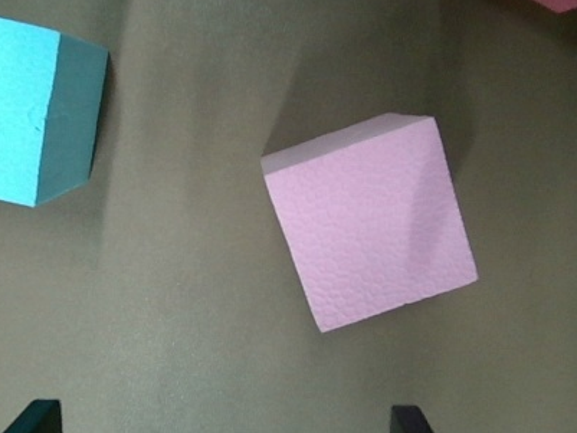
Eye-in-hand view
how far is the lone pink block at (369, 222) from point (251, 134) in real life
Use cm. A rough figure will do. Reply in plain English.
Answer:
Going straight from point (251, 134) to the lone pink block at (369, 222) covers 8 cm.
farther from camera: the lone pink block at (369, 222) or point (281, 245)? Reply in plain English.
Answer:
Between the lone pink block at (369, 222) and point (281, 245), the one lying at greater depth is point (281, 245).
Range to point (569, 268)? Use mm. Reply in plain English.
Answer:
Looking through the camera, point (569, 268) is about 263 mm away.
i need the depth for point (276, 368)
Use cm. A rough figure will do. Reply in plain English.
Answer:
Point (276, 368) sits 27 cm from the camera.
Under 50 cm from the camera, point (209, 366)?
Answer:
yes
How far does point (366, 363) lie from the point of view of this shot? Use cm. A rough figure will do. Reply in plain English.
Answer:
Point (366, 363) appears at a camera distance of 27 cm.
